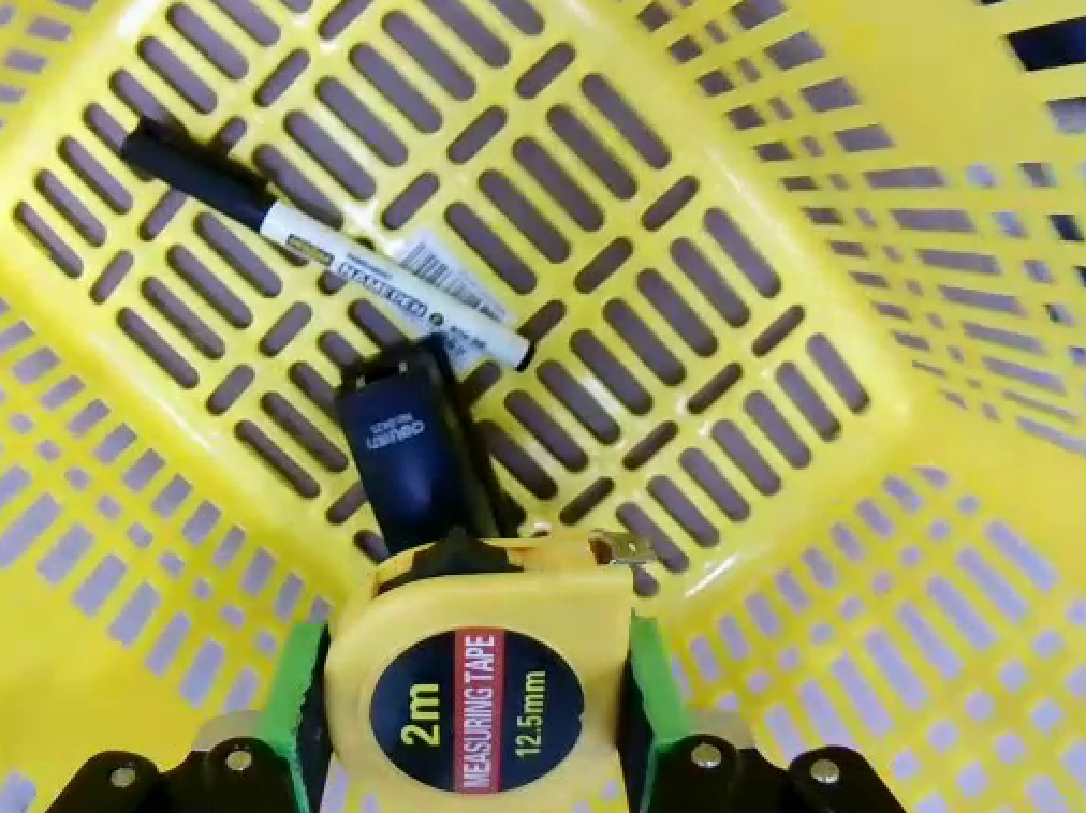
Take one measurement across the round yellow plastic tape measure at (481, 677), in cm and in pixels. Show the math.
Actual size ≈ 4.9 cm
Opposite edges: (327, 677), (621, 677)
Size in pixels = 621 - 327 = 294 px
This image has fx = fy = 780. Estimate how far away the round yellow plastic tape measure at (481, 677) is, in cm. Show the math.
Depth = focal length * actual size / size in pixels = 780 * 4.9 / 294 = 13.0 cm
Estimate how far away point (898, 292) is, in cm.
19.1
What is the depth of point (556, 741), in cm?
12.5
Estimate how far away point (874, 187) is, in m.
0.159
